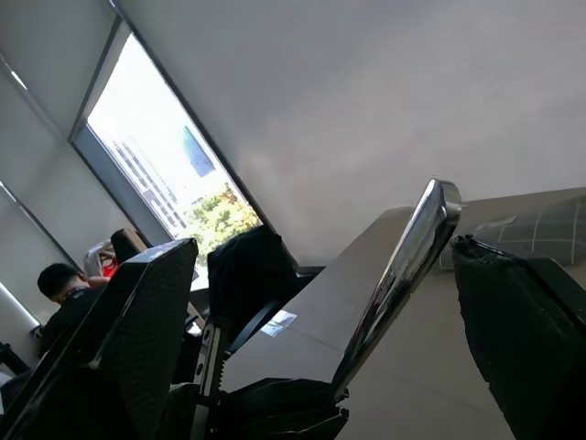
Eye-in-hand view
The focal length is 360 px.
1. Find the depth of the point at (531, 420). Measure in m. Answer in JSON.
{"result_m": 0.070}
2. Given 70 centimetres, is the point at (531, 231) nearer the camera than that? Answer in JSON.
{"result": true}
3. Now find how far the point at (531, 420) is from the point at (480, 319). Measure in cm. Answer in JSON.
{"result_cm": 2.3}
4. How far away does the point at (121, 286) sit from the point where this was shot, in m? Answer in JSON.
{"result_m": 0.070}
